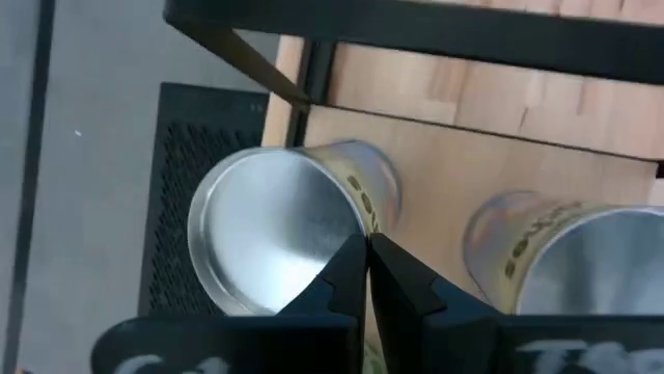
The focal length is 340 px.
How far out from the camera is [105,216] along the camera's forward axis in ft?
4.12

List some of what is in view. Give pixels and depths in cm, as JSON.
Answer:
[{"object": "crossbar", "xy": [416, 30], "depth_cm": 7.3}]

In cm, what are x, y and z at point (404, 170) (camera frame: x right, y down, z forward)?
(4.1, -1.2, 20.2)

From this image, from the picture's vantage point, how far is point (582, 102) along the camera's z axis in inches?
8.63

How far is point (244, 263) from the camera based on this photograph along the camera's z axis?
13.7 centimetres

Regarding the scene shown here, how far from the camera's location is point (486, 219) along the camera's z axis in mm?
171

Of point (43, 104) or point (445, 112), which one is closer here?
point (445, 112)

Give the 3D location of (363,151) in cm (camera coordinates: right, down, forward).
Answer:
(1.5, -2.1, 18.3)

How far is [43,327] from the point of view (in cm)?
135.0

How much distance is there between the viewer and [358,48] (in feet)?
0.80

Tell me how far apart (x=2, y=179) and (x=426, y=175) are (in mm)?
1800

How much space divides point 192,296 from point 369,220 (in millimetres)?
560

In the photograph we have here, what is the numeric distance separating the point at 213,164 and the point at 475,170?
1.535 ft

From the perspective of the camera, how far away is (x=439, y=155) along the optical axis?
0.648 ft

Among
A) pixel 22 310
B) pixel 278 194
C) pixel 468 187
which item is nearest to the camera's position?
pixel 278 194

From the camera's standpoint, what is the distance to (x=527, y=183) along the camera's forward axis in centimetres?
18.9

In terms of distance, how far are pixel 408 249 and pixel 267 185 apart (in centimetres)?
10.8
